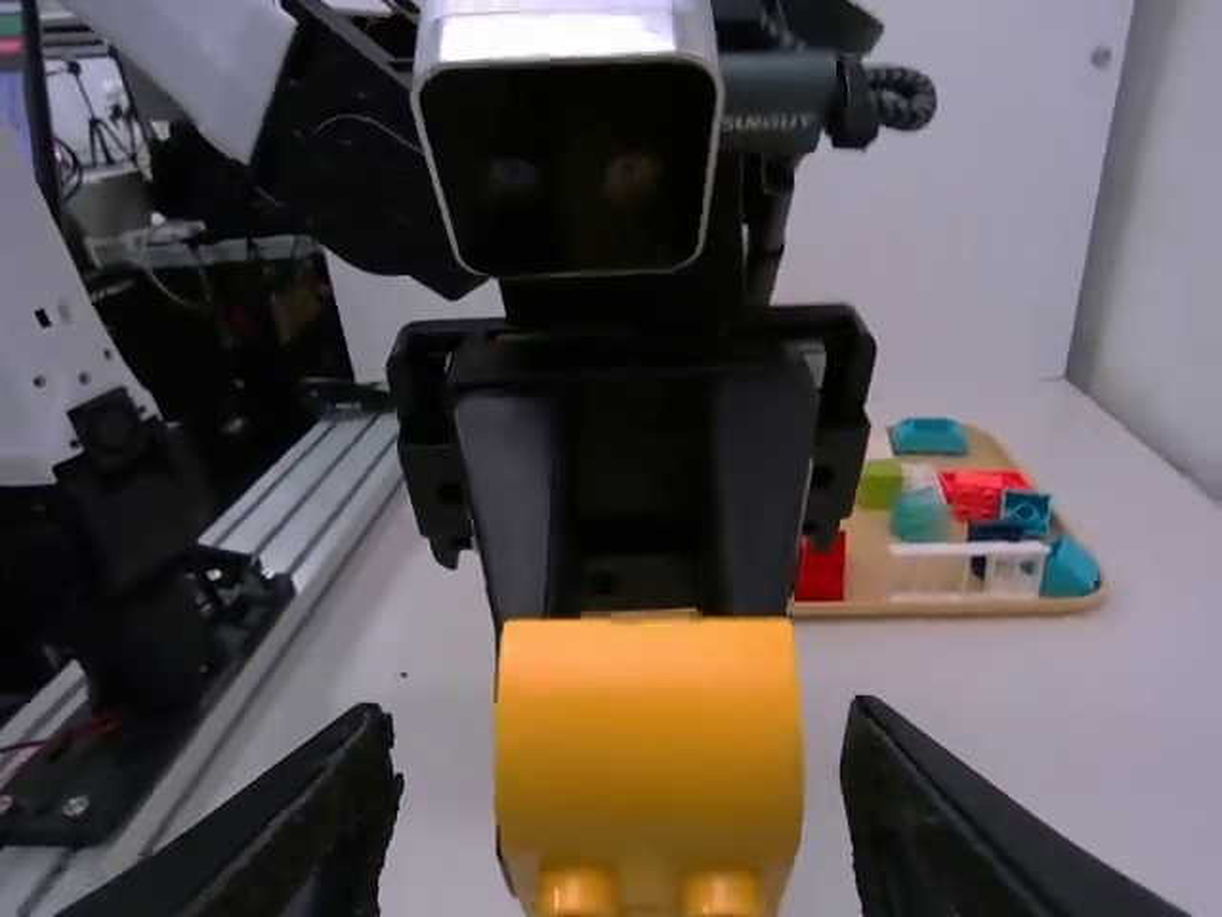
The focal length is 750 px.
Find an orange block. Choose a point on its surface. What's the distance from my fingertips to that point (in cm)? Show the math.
Where the fingertips would meet: at (618, 742), depth ≈ 9.5 cm
Orange block: at (652, 709), depth ≈ 7.6 cm
Ahead = object depth − fingertip depth = 7.6 − 9.5 = -1.9 cm
Right of the fingertips ≈ 0.3 cm
Down from the fingertips ≈ -1.0 cm
Distance = √(ahead² + right² + down²) = √((-1.9)² + 0.3² + (-1.0)²) = 2.2 cm
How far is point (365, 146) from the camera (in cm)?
20.9
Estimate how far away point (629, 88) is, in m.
0.100
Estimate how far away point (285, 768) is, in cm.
7.4
